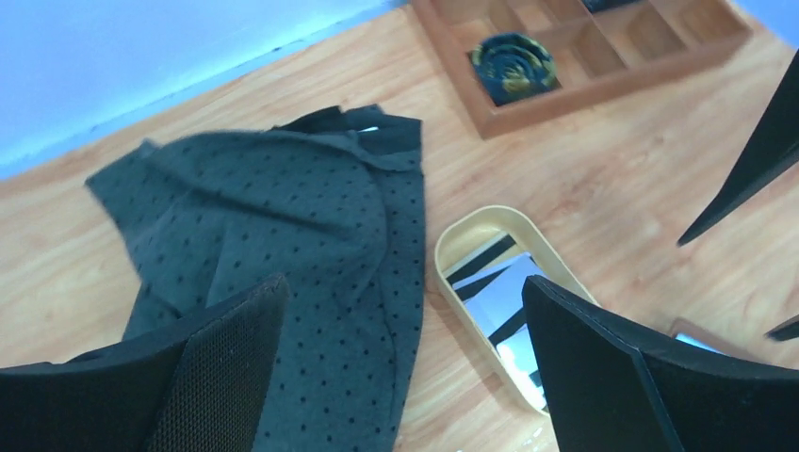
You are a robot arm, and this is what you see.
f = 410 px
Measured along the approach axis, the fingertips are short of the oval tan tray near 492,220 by 18.8 centimetres.
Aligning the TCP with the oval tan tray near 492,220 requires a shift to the right.
